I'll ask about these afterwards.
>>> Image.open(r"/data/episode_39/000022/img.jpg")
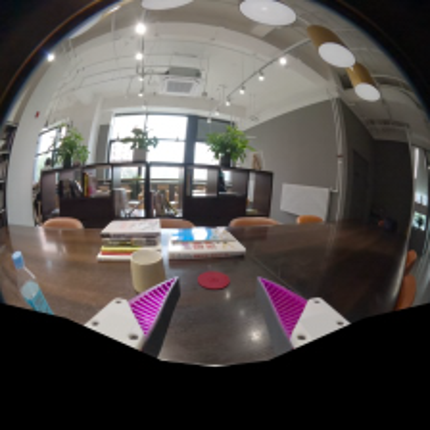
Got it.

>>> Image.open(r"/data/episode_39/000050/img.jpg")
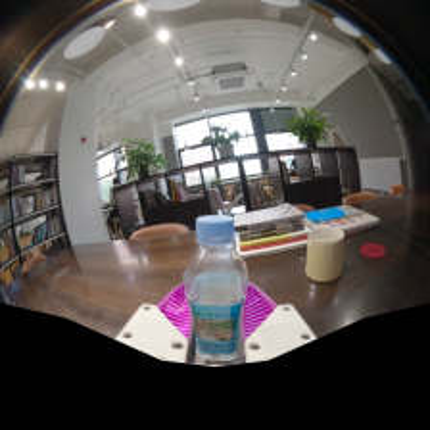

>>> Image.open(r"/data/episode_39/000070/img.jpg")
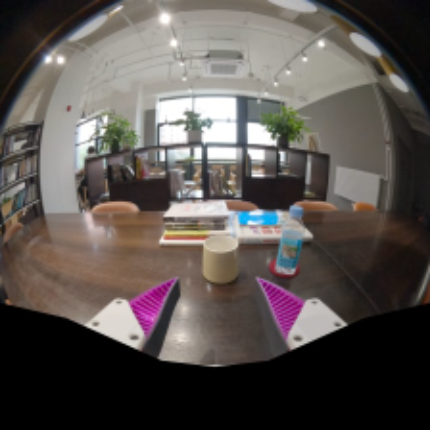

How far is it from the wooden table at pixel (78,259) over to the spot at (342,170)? Roughly 14.6 feet in a straight line.
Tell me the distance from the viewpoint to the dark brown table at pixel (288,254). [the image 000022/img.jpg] Close to 2.1 feet.
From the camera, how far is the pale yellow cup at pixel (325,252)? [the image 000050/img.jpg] The depth is 0.8 feet.
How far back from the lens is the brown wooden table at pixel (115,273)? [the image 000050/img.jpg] The brown wooden table at pixel (115,273) sits about 1.6 feet away.
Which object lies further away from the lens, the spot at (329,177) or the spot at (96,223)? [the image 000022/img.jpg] the spot at (329,177)
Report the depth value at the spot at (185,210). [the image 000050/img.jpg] It's about 5.5 feet away.
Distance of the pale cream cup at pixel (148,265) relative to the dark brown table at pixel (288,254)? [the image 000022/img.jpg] I get 1.8 feet.
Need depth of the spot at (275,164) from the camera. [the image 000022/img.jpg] About 14.4 feet from the camera.
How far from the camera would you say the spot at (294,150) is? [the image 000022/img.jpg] It's 11.9 feet away.
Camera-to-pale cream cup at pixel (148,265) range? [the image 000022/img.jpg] 1.1 feet from the camera.
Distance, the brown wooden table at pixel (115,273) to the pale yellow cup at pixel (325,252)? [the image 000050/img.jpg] The distance is about 2.0 feet.
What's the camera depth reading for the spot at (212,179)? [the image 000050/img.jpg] It's 19.4 feet away.
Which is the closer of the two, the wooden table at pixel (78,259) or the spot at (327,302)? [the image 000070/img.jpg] That would be the spot at (327,302).
